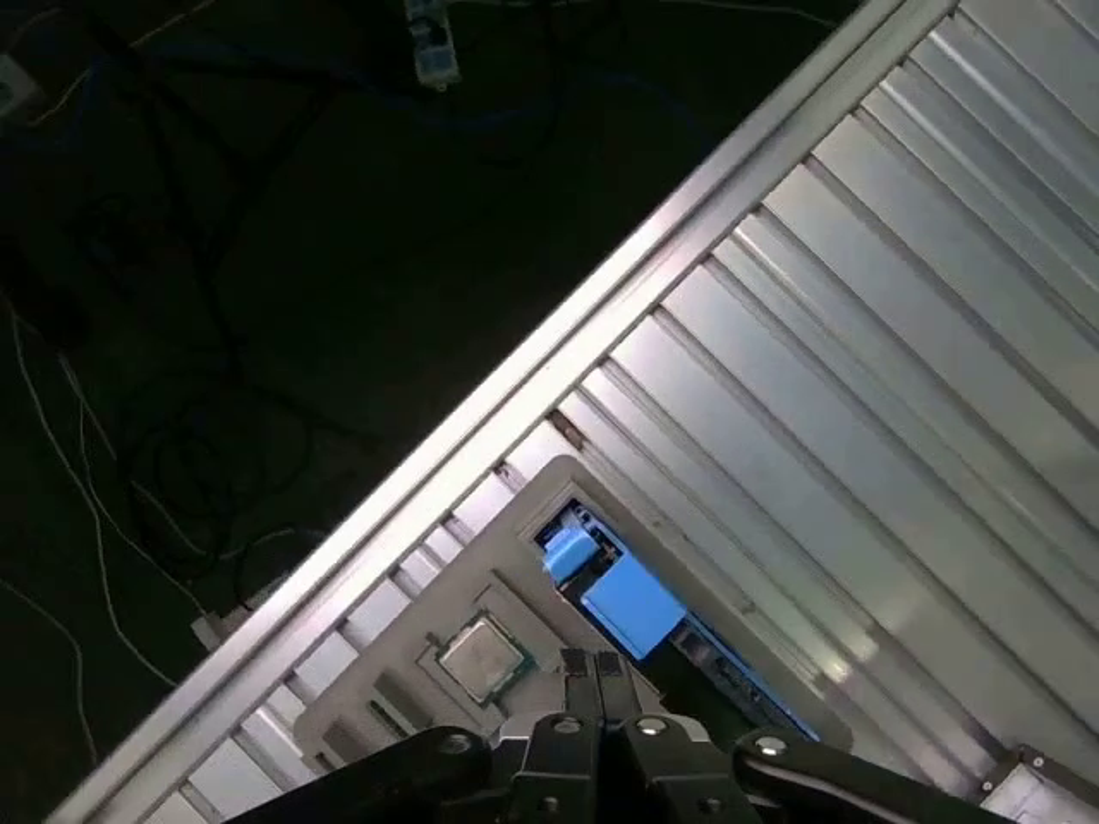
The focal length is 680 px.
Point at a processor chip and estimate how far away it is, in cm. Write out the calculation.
Position in the image: (478, 660)
Opposite edges: (458, 635), (506, 682)
Size in the image = √((506 - 458)² + (682 - 635)²) = 67 px
Real size ≈ 3.4 cm
Distance from the camera = focal length · real size / size in the image = 680 · 3.4 / 67 = 34.5 cm
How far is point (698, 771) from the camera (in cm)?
9.6
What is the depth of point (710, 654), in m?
0.21
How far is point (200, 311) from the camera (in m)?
1.20
